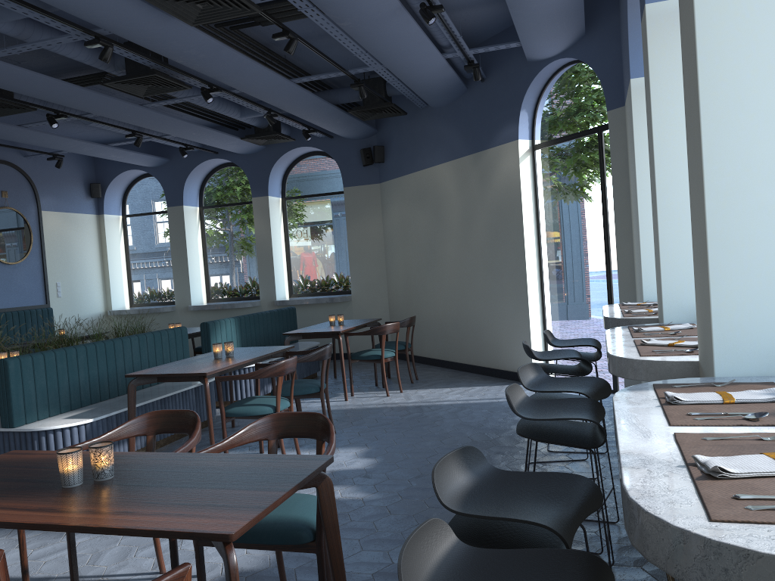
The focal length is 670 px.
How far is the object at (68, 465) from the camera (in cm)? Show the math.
Endpoints: (69, 447), (71, 487)
Real size ≈ 13.4 cm
Size in the image = √((71 − 69)² + (487 − 447)²) = 40 px
Depth = focal length × real size ÷ size in the image = 670 × 13.4 ÷ 40 = 224.4 cm
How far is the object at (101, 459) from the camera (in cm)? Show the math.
Endpoints: (100, 442), (105, 480)
Real size ≈ 13.1 cm
Size in the image = √((105 − 100)² + (480 − 442)²) = 38 px
Depth = focal length × real size ÷ size in the image = 670 × 13.1 ÷ 38 = 231.0 cm
